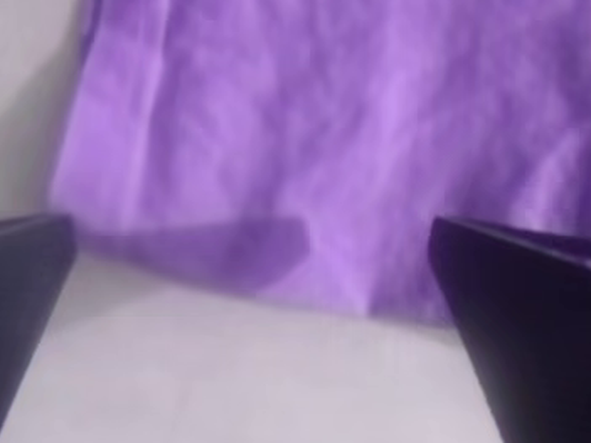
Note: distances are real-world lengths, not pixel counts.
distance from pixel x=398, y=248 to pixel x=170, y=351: 72 millimetres.
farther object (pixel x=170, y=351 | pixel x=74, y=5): Pixel x=170, y=351.
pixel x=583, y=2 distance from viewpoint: 119 millimetres.
